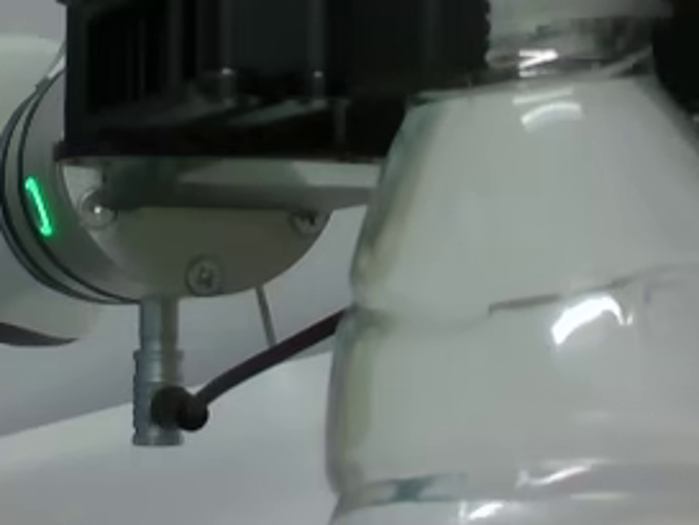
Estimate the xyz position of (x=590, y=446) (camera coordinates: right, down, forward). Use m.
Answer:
(0.031, 0.024, 0.208)

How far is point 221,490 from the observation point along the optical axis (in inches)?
26.27

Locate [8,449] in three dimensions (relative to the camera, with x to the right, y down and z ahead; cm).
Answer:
(-16.4, 9.0, 74.8)

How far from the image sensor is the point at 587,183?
217 mm

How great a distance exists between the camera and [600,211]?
216mm

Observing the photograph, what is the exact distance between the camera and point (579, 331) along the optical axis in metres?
0.213

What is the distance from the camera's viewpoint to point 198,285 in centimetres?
34.1

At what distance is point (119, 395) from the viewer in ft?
2.576

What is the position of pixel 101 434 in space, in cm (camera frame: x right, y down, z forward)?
(-11.9, 8.2, 74.4)

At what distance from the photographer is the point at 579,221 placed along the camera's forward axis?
0.216 metres

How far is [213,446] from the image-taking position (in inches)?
27.79

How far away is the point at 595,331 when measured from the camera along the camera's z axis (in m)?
0.212
